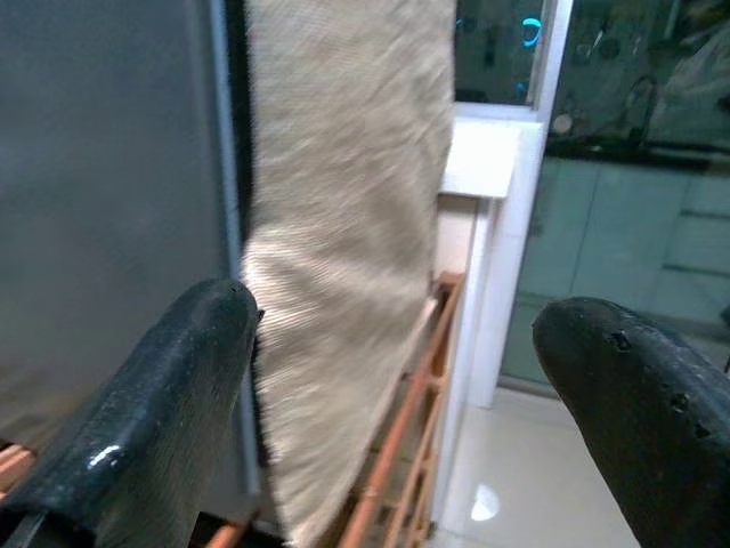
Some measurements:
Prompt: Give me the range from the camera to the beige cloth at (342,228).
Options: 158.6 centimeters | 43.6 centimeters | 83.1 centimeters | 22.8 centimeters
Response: 22.8 centimeters

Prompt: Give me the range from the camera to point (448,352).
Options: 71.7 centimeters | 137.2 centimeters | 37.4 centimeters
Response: 71.7 centimeters

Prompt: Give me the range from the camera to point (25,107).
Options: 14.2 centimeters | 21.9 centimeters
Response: 21.9 centimeters

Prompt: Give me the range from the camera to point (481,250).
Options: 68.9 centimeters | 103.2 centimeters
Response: 68.9 centimeters

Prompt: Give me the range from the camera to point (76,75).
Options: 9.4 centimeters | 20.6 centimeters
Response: 20.6 centimeters

